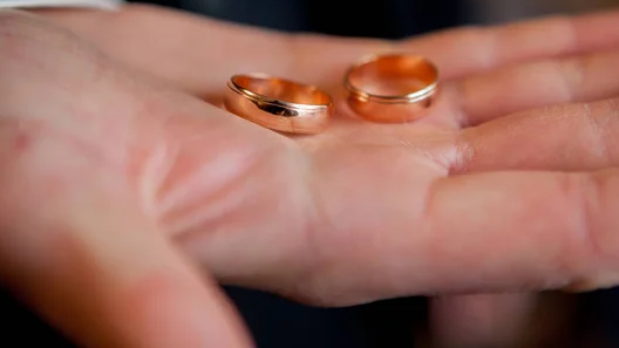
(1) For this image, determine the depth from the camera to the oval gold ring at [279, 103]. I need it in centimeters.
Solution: about 22.7 centimeters
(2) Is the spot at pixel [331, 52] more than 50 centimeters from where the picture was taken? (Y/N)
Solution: N
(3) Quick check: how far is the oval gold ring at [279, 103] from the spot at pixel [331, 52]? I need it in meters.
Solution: about 0.041 meters
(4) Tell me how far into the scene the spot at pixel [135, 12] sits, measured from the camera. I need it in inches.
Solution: about 10.3 inches
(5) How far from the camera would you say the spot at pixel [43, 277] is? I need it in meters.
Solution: about 0.172 meters
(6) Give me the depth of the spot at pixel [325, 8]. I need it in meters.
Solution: about 0.335 meters
